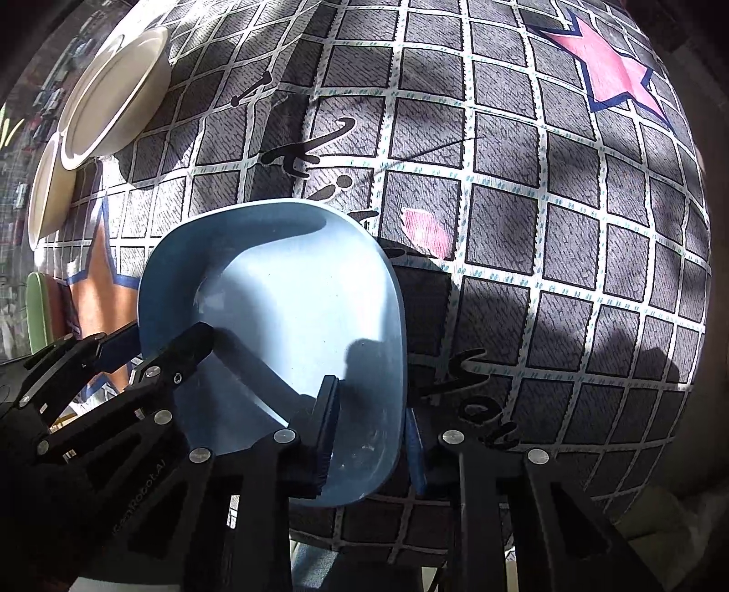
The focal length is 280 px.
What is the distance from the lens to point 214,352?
13.9cm

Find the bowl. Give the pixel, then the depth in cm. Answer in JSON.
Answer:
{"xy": [282, 309], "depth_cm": 12.7}

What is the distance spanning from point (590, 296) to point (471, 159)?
0.10 meters

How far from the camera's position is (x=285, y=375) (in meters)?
0.13

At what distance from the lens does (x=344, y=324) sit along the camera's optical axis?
11.8 cm

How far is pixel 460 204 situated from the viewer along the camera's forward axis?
133 mm

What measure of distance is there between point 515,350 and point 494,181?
3.69 inches

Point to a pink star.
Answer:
(610, 73)

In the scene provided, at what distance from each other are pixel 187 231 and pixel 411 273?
0.382 ft

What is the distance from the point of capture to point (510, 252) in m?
0.13

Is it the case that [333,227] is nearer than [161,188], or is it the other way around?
[333,227]

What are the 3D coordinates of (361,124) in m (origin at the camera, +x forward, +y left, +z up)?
(0.136, -0.001, 0.108)

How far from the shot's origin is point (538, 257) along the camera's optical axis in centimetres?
12.8

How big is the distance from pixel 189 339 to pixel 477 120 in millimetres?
196

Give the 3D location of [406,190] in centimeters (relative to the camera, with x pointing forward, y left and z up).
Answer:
(13.8, -2.4, 6.3)

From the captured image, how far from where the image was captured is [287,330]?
0.13 metres

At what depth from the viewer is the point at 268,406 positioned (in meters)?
0.14
